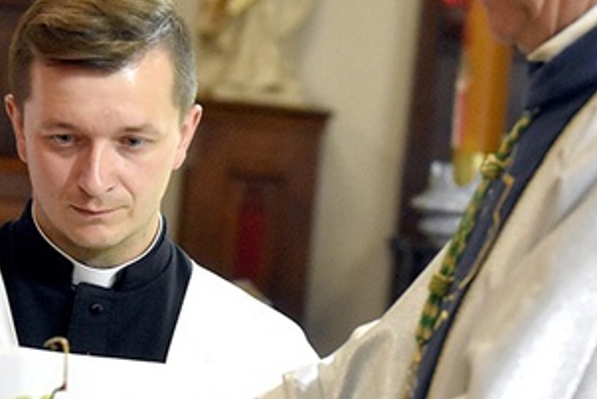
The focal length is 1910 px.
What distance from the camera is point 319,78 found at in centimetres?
832

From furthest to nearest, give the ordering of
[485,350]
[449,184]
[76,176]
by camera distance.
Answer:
[449,184] > [76,176] > [485,350]

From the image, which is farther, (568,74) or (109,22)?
(109,22)

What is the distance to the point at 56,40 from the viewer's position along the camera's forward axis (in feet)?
9.16

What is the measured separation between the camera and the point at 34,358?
2824 millimetres

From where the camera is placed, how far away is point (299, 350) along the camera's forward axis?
3.05 meters

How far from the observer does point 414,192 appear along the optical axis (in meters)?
8.12

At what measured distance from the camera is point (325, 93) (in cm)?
833

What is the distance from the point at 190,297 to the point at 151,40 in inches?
16.4

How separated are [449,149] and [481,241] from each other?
228 inches

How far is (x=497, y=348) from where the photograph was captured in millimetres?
2046

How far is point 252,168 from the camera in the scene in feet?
26.2

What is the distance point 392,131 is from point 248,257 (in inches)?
34.0

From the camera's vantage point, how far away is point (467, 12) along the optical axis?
759 centimetres

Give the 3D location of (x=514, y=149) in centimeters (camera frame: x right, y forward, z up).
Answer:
(27, 241, 6)

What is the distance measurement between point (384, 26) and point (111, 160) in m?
5.64

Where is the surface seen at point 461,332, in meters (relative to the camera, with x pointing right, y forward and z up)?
(0.19, 2.22, -0.15)

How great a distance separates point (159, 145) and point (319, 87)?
554 cm

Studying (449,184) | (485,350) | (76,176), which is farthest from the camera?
(449,184)

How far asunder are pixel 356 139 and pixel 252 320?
17.6 feet

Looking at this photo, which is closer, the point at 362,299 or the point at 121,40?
the point at 121,40

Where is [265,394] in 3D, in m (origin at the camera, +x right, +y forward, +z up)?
(-0.05, 2.67, -0.27)

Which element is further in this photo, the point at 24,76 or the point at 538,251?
the point at 24,76
